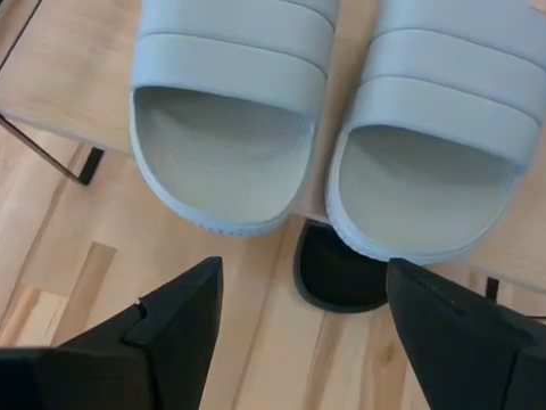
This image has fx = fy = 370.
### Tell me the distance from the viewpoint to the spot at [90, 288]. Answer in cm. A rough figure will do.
34 cm.

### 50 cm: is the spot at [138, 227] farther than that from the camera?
Nope.

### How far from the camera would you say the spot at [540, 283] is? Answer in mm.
229 mm.

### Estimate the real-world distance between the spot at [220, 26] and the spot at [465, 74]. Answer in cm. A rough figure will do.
13 cm.

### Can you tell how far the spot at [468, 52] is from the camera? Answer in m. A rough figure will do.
0.19 m.

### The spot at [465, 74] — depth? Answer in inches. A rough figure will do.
8 in.

